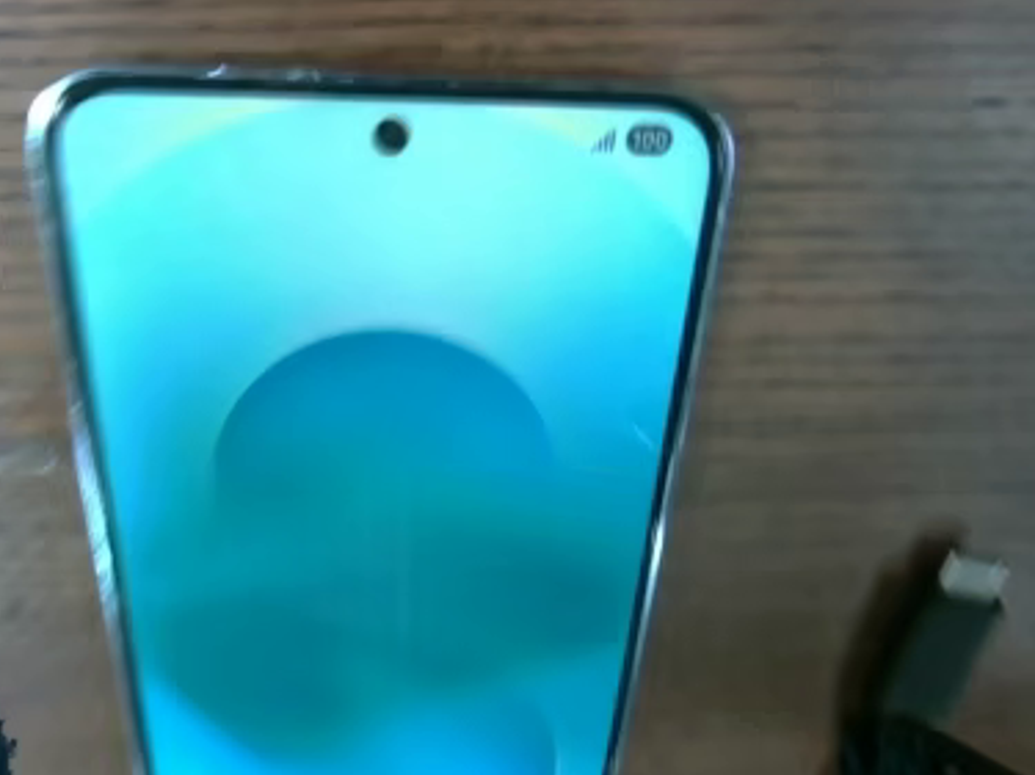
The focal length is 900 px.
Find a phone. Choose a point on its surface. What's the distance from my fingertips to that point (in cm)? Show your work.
Where the fingertips would meet: pixel (434, 752), depth ~ 9.5 cm
Phone: pixel (382, 266), depth ~ 9.6 cm
Ahead = object depth - fingertip depth = 9.6 - 9.5 = 0.1 cm
Right of the fingertips ~ -0.6 cm
Down from the fingertips ~ -5.2 cm
Distance = sqrt(ahead**2 + right**2 + down**2) = sqrt(0.1**2 + (-0.6)**2 + (-5.2)**2) = 5.2 cm
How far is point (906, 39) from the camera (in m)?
0.10
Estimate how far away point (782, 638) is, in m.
0.13
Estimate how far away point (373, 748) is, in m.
0.13
